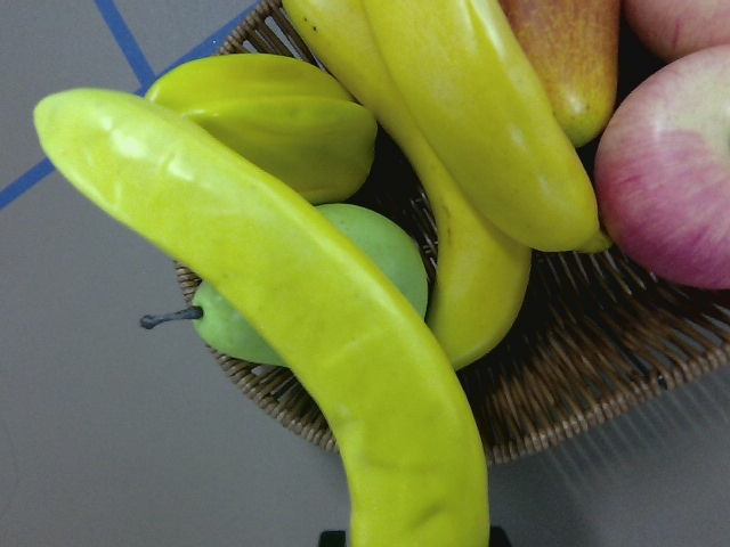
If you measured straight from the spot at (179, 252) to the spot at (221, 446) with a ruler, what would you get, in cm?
Roughly 17.2 cm
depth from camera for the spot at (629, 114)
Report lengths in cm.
Roughly 18.5 cm
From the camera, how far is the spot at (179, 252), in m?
Roughly 0.132 m
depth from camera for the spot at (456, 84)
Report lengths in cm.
Roughly 17.0 cm
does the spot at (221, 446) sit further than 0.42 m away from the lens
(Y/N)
N
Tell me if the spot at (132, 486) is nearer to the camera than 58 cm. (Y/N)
Y
